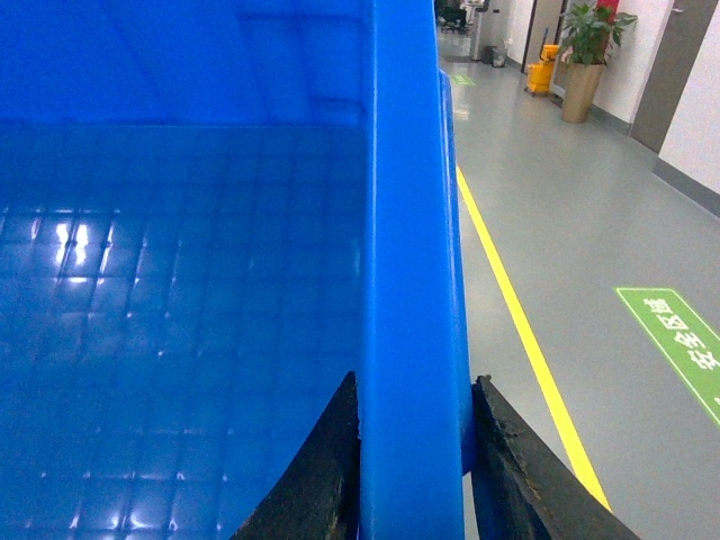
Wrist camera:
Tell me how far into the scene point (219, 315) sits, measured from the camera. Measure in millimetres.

239

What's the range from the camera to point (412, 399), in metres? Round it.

0.07

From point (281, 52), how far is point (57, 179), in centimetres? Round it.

16

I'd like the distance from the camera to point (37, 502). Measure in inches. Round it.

8

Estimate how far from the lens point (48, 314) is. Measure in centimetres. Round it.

25

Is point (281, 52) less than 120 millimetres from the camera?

No.

